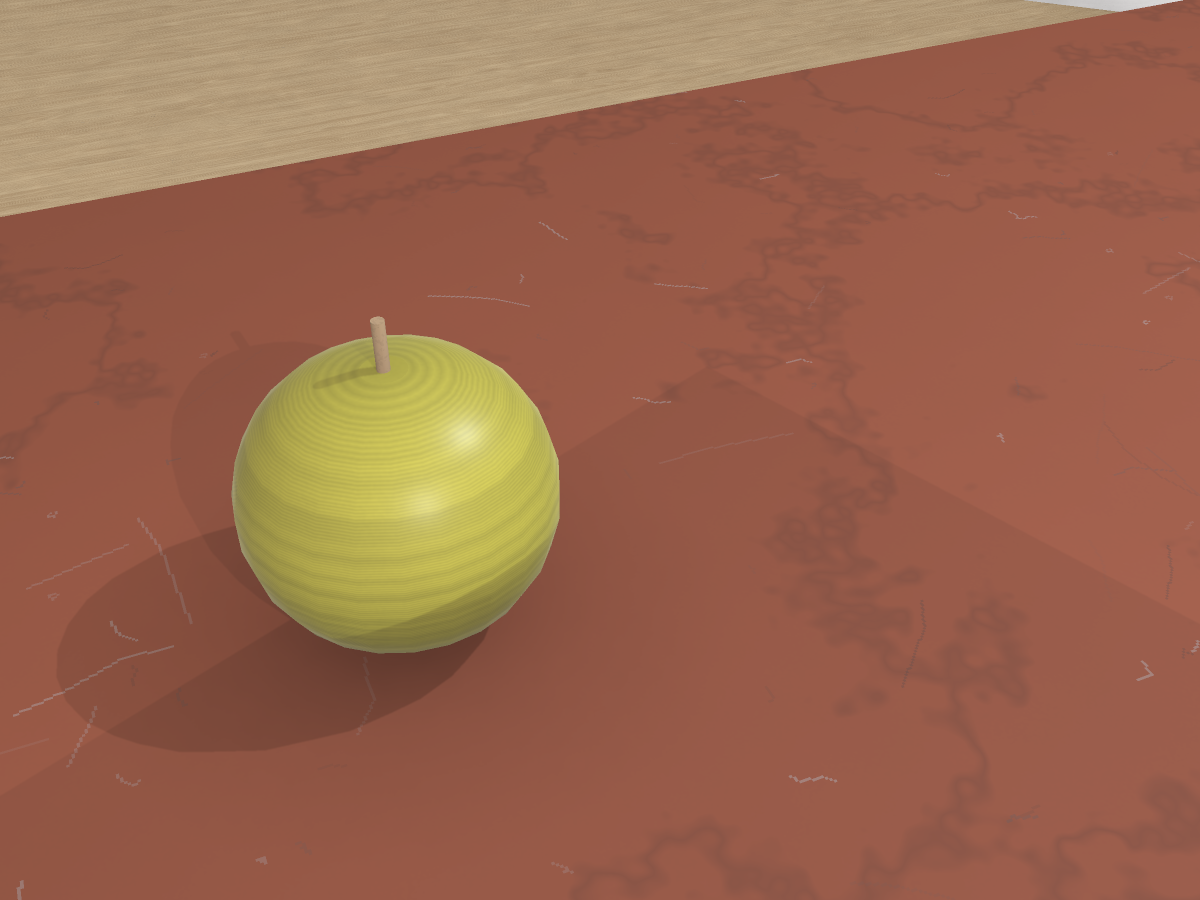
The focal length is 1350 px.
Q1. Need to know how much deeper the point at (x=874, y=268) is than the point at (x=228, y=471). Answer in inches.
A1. 2.7

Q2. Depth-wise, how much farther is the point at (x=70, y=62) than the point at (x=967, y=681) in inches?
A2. 99.2

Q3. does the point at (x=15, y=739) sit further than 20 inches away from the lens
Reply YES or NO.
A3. NO

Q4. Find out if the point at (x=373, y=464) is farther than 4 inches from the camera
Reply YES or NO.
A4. YES

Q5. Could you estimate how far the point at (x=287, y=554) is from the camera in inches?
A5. 9.1

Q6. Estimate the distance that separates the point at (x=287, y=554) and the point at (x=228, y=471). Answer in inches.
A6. 3.2

